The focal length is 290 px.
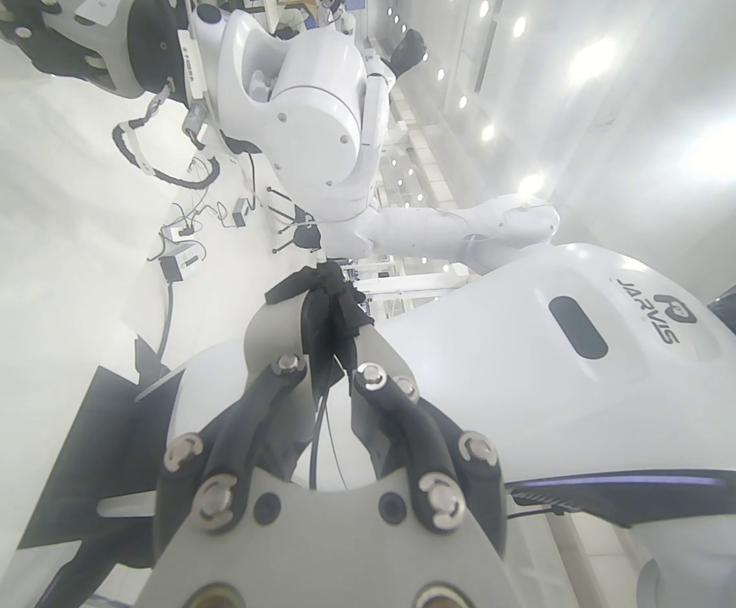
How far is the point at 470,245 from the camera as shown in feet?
1.570

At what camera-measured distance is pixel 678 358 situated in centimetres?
26.8

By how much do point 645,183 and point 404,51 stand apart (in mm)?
3037

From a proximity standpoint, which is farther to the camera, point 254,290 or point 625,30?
point 625,30

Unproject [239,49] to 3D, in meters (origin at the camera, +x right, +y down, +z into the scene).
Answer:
(-0.088, -0.171, 0.186)

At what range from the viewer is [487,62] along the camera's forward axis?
15.497 ft

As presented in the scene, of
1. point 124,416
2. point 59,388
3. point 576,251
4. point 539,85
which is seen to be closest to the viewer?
point 59,388

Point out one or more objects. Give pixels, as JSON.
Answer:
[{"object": "zip tie", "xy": [314, 456]}]

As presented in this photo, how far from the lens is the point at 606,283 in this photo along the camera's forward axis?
1.029 ft

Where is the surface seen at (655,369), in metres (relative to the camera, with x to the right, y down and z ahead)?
(0.231, 0.053, 0.265)

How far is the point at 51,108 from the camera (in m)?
0.235

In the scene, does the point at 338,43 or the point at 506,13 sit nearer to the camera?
the point at 338,43

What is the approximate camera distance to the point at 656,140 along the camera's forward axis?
128.08 inches

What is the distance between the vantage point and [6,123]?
198 millimetres

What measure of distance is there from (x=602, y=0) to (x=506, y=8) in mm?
1406

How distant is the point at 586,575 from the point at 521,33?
20.263 ft

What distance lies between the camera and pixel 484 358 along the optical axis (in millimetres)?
323

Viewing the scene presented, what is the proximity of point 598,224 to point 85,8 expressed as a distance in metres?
4.831
